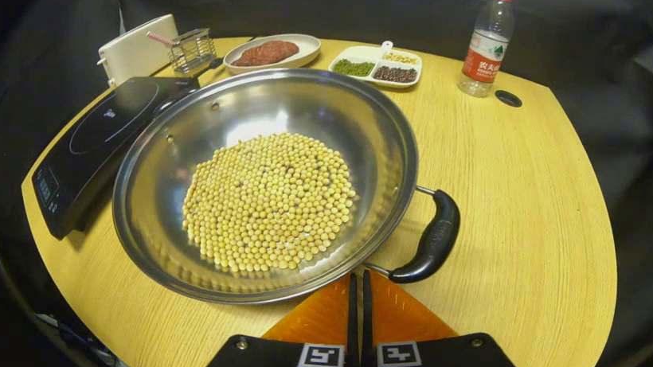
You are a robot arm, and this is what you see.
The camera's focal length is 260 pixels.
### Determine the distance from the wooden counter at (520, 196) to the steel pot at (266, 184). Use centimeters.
27.7

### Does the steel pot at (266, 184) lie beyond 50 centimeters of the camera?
No.

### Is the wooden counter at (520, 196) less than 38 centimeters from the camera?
Yes.

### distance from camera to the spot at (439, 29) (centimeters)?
42.6

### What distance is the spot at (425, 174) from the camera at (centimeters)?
26.3

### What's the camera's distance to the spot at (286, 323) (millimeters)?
93

